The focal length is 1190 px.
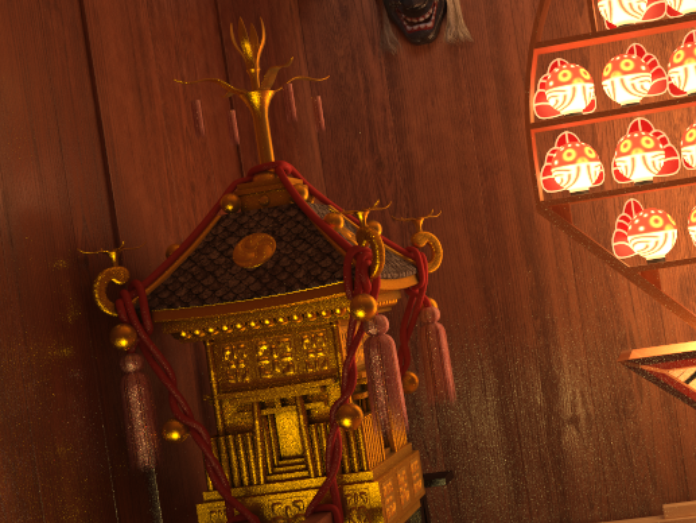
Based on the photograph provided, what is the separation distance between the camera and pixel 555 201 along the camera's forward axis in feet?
10.8

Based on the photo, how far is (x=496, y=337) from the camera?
3977 mm

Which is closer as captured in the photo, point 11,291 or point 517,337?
point 11,291

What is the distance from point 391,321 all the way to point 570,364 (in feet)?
2.06

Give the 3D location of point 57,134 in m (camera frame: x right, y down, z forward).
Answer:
(-0.56, -0.24, 2.39)

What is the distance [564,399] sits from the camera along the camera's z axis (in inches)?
154

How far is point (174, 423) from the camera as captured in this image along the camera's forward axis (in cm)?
238

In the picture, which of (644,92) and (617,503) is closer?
(644,92)

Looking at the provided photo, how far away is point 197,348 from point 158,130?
0.52 metres

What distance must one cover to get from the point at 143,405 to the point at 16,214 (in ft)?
1.46

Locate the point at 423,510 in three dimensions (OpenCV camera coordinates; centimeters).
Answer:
(18, 59, 280)

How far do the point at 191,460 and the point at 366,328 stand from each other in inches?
27.5

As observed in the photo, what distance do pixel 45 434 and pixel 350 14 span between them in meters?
2.31

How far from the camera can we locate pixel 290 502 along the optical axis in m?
2.39

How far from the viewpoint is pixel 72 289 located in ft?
7.71

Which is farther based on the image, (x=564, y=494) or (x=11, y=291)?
(x=564, y=494)

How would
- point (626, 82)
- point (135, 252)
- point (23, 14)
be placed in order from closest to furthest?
point (23, 14) → point (135, 252) → point (626, 82)

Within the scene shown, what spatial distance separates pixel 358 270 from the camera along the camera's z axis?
2268mm

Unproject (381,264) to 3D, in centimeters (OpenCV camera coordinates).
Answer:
(6, 1, 224)

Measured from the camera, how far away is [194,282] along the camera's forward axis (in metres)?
2.42

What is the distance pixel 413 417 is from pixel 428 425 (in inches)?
2.3

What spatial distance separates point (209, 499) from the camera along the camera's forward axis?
2448mm

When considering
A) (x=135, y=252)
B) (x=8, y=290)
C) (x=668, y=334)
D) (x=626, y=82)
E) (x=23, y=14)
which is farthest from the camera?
(x=668, y=334)
